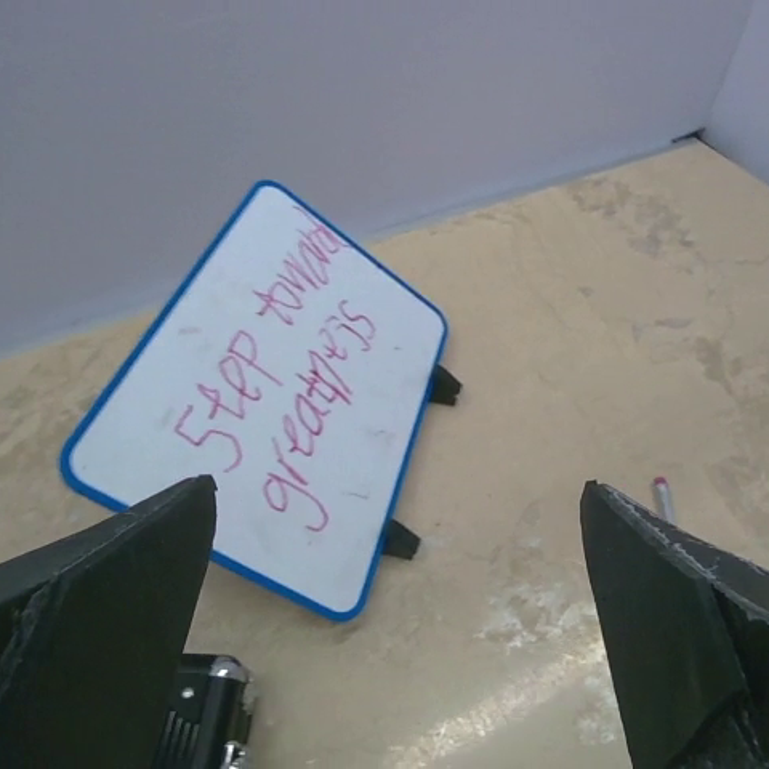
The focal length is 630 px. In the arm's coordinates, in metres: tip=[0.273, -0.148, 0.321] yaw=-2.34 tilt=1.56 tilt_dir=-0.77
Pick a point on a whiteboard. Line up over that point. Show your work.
Whiteboard: pixel (252, 391)
Where the gripper would land: (421, 762)
Offset right in the picture ≈ -0.114 m
Offset up in the picture ≈ 0.204 m
Picture right, in the arm's axes = (cos(yaw), sin(yaw)) = (cos(-2.34), sin(-2.34)) = (-0.696, -0.718)
Picture up, in the arm's axes = (-sin(yaw), cos(yaw)) = (0.718, -0.696)
Move = offset right × picture right + offset up × picture up = -0.114 × (-0.696, -0.718) + 0.204 × (0.718, -0.696) = (0.226, -0.060) m
Target = tip + move = (0.273, -0.148) + (0.226, -0.060) = (0.499, -0.208) m
Distance to move = √(0.226² + (-0.060)²) = 0.234 m
Lined up before the move (within 0.02 m)? 0.234 ≥ 0.02, so no
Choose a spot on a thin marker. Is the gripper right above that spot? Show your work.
Thin marker: pixel (662, 497)
Where the gripper would land: (421, 762)
Offset right in the picture ≈ 0.193 m
Offset up in the picture ≈ 0.184 m
Picture right, in the arm's axes = (cos(yaw), sin(yaw)) = (cos(-2.34), sin(-2.34)) = (-0.696, -0.718)
Picture up, in the arm's axes = (-sin(yaw), cos(yaw)) = (0.718, -0.696)
Move = offset right × picture right + offset up × picture up = 0.193 × (-0.696, -0.718) + 0.184 × (0.718, -0.696) = (-0.002, -0.267) m
Target = tip + move = (0.273, -0.148) + (-0.002, -0.267) = (0.271, -0.415) m
Distance to move = √((-0.002)² + (-0.267)²) = 0.267 m
Lined up (within 0.02 m)? 0.267 ≥ 0.02, so no
